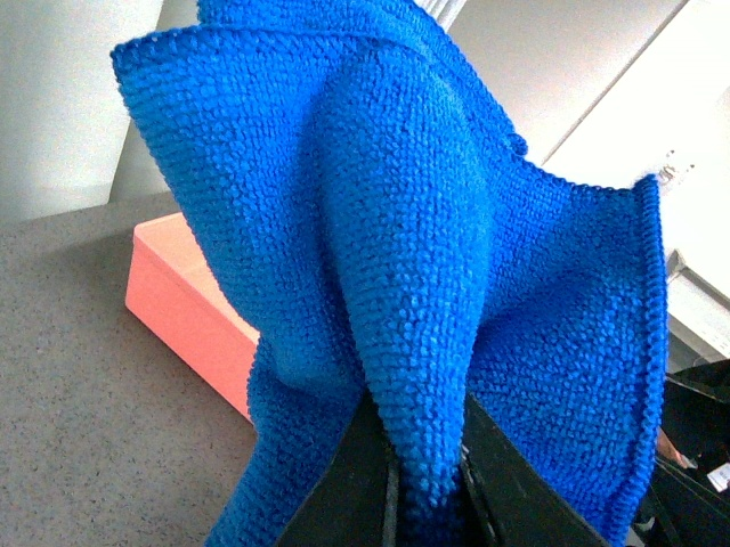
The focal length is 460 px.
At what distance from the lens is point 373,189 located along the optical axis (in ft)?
0.268

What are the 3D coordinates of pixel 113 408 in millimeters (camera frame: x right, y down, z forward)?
(-214, 109, 384)

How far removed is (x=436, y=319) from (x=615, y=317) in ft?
0.167

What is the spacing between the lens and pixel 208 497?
37.3cm

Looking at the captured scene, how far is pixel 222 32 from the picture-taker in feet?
0.267

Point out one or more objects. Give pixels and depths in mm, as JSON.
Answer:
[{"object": "towel", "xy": [398, 251], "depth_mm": 76}]

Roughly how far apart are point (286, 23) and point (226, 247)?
4.9cm

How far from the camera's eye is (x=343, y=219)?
8.4 cm

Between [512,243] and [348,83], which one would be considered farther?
[512,243]

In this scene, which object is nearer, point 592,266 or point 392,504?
point 392,504

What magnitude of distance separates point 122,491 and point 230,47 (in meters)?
0.367

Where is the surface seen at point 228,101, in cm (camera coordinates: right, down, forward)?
(-2.5, -3.2, 8.2)

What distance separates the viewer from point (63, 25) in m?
0.395

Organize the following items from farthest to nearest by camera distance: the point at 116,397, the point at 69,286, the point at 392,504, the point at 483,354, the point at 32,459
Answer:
the point at 69,286, the point at 116,397, the point at 32,459, the point at 483,354, the point at 392,504

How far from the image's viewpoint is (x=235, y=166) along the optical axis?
0.083 m

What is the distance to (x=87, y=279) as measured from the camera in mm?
459

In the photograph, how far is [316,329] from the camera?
0.296 feet

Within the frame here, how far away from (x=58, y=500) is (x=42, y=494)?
0.011m
